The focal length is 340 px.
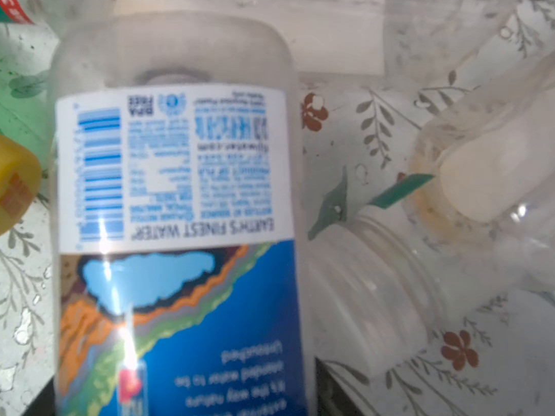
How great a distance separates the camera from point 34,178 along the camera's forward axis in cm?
9.8

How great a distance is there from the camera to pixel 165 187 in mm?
58

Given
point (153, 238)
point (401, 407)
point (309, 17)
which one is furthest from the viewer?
point (401, 407)

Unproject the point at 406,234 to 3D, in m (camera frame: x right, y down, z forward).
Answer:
(0.035, 0.007, 0.111)

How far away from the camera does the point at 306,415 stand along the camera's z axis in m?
0.073

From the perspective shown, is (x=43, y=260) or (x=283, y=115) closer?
(x=283, y=115)

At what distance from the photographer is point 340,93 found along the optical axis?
15.4 centimetres

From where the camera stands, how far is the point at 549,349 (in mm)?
165

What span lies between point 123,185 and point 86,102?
1.7cm

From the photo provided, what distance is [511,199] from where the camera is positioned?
0.357ft

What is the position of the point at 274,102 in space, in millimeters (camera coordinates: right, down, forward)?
(-1, -20, 69)

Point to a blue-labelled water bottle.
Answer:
(174, 210)

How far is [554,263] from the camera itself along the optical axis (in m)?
0.115

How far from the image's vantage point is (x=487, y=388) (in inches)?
6.23

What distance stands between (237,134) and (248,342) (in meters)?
0.036

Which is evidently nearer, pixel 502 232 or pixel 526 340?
pixel 502 232

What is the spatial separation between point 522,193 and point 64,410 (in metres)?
0.120
